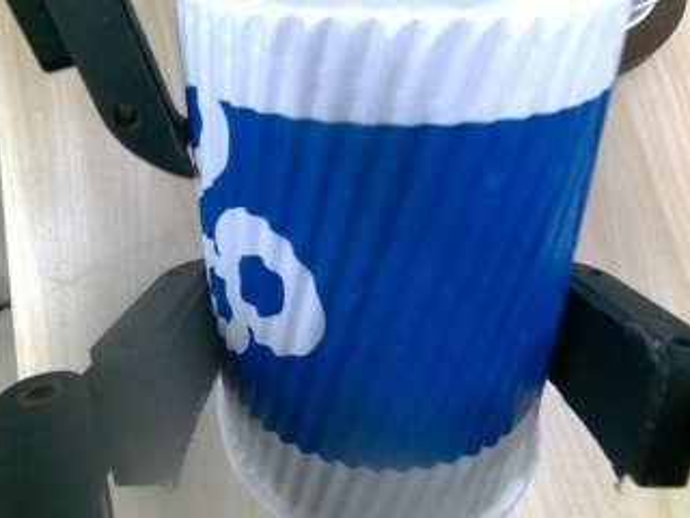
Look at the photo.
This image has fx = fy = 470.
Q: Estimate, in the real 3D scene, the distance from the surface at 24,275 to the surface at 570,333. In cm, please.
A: 21.2 cm
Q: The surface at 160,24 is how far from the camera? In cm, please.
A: 22.3 cm
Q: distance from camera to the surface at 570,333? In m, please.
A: 0.086 m
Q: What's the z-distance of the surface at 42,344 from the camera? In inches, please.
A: 7.6 in
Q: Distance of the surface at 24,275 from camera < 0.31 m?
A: Yes
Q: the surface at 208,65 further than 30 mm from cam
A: Yes
